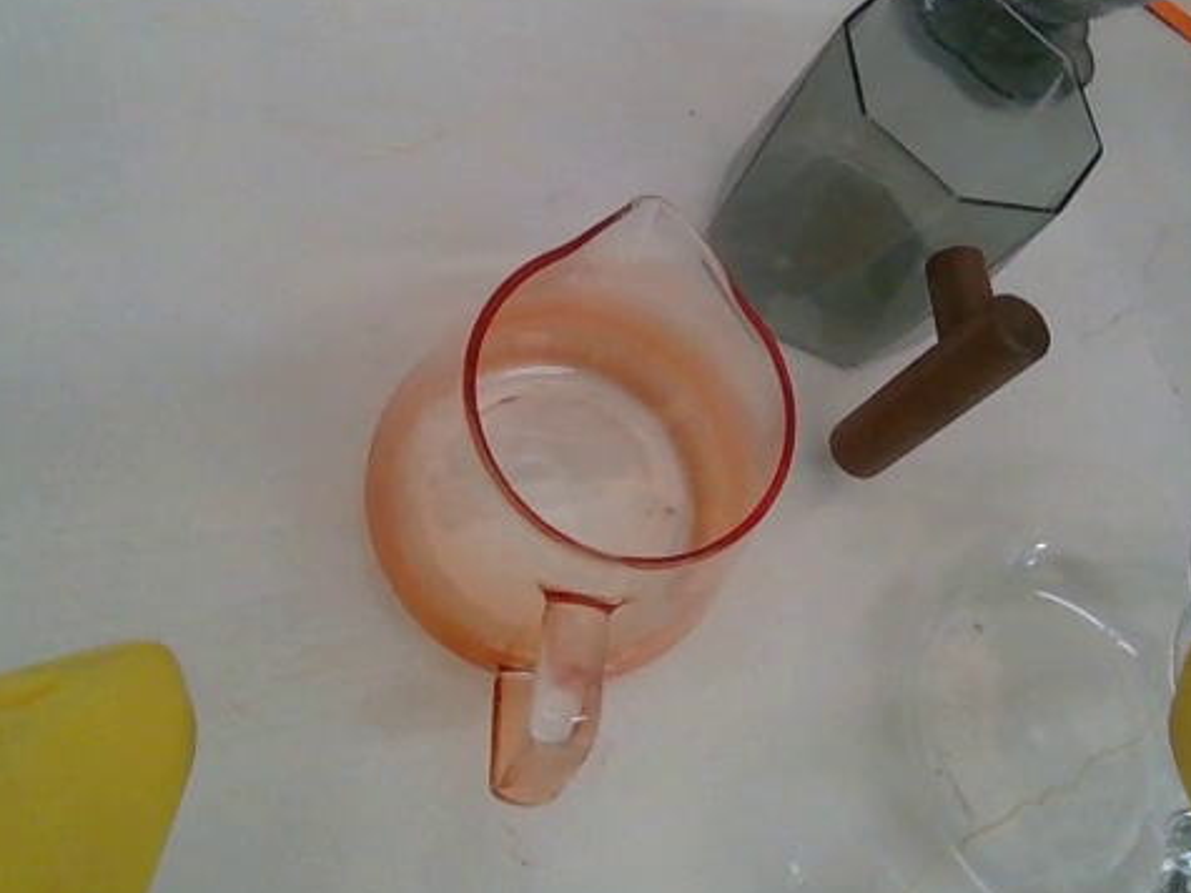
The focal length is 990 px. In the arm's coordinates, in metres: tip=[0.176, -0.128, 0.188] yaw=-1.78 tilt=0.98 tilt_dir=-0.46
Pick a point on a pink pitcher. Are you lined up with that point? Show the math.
Pink pitcher: at (590, 477)
Going straight down, the gripper lands at: (438, 786)
Error right in the picture ≈ 0.036 m
Error up in the picture ≈ 0.083 m
Picture right, in the arm's axes = (cos(yaw), sin(yaw)) = (cos(-1.78), sin(-1.78)) = (-0.208, -0.978)
Picture up, in the arm's axes = (-sin(yaw), cos(yaw)) = (0.978, -0.208)
Move = error right * picture right + error up * picture up = 0.036 * (-0.208, -0.978) + 0.083 * (0.978, -0.208) = (0.074, -0.052) m
Goal = tip + move = (0.176, -0.128) + (0.074, -0.052) = (0.250, -0.180) m
Distance to move = sqrt(0.074^2 + (-0.052)^2) = 0.090 m
Lined up (within 0.02 m)? 0.090 >= 0.02, so no
